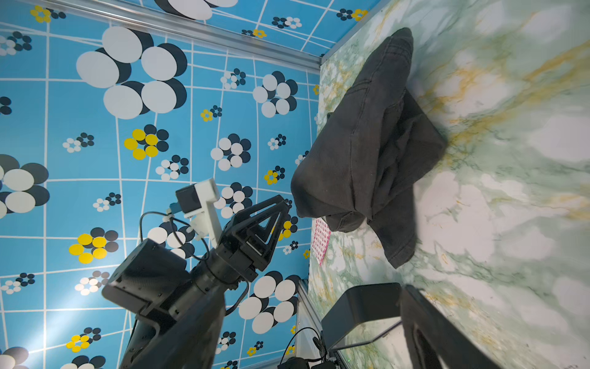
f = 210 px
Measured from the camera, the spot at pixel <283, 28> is 53.6 cm away.
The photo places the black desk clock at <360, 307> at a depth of 28.0 cm.
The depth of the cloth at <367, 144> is 23.7 cm.
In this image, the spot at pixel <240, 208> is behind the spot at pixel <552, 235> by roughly 48.9 cm.
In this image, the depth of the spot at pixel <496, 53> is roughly 22.0 cm.
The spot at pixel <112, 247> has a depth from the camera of 55.3 cm.
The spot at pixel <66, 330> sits 54.0 cm from the camera.
